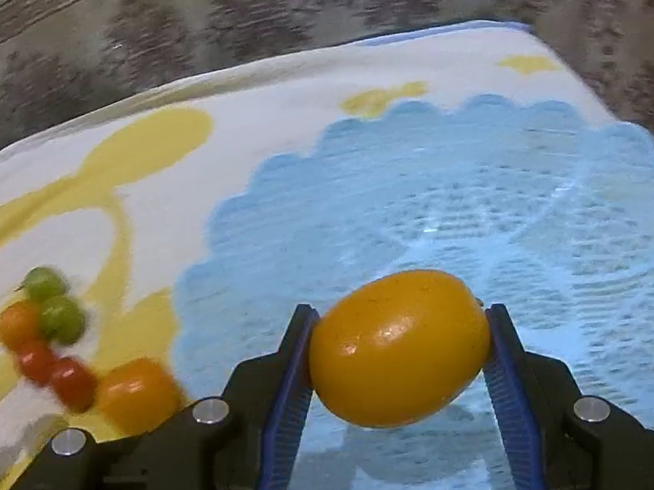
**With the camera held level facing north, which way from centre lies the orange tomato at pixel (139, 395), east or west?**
West

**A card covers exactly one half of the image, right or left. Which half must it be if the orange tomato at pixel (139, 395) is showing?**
Right

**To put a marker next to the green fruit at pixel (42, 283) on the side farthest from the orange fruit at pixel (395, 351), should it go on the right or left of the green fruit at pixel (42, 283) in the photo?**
Left

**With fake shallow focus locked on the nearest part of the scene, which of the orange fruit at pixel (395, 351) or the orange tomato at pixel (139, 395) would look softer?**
The orange tomato

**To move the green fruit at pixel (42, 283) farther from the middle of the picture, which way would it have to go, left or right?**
Left

